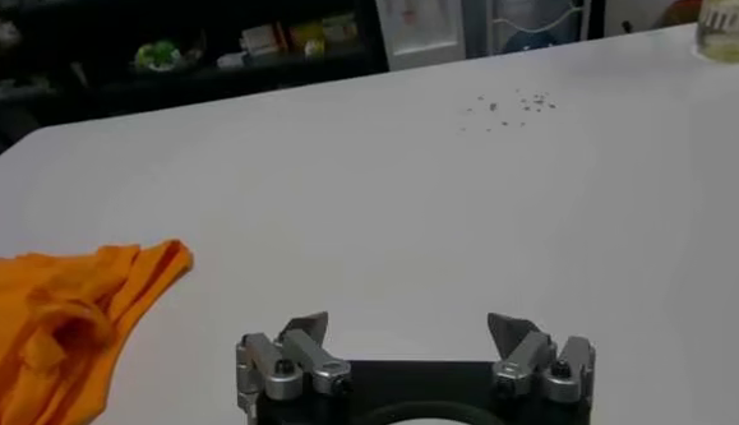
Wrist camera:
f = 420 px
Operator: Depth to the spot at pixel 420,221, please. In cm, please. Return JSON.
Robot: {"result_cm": 39.8}
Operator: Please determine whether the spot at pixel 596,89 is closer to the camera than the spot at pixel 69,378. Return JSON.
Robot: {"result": false}
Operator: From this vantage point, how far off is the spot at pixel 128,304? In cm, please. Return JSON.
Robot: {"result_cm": 40.1}
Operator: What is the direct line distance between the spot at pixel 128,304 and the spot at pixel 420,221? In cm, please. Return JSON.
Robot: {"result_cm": 28.8}
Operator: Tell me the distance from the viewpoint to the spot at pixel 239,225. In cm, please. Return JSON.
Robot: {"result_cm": 46.2}
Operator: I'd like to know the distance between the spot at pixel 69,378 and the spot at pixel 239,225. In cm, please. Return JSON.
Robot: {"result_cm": 19.7}
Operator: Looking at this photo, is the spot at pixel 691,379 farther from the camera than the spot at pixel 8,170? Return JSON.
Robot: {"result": false}
